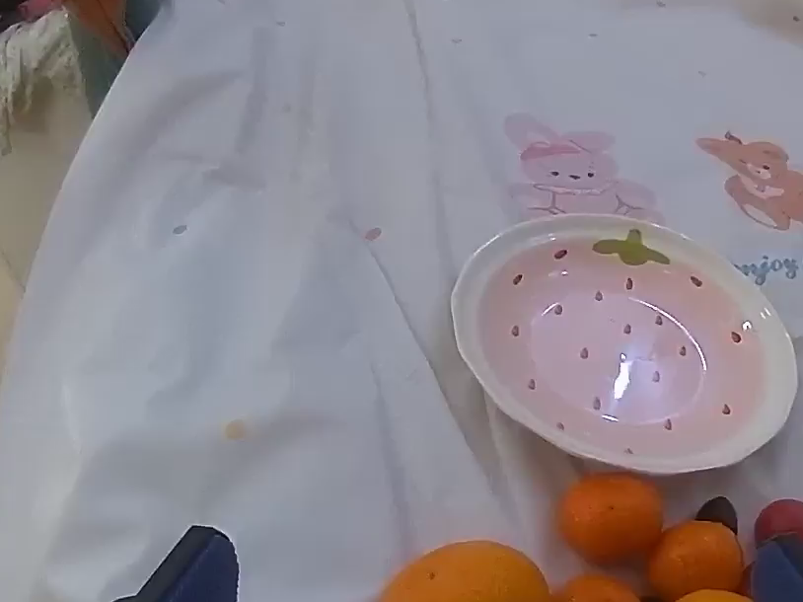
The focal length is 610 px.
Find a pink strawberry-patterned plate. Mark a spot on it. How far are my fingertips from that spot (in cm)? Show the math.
Where the fingertips would meet: pixel (490, 518), depth: about 13.1 cm
Pink strawberry-patterned plate: pixel (613, 336), depth: about 35.6 cm
Forward = object depth - fingertip depth = 35.6 - 13.1 = 22.5 cm
Right of the fingertips: about 7.2 cm
Down from the fingertips: about -4.9 cm
Distance = sqrt(forward^2 + right^2 + down^2) = sqrt(22.5^2 + 7.2^2 + (-4.9)^2) = 24.1 cm
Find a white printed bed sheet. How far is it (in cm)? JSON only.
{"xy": [234, 348], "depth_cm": 29.3}
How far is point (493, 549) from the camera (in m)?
0.216
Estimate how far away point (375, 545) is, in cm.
24.2
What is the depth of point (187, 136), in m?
0.394
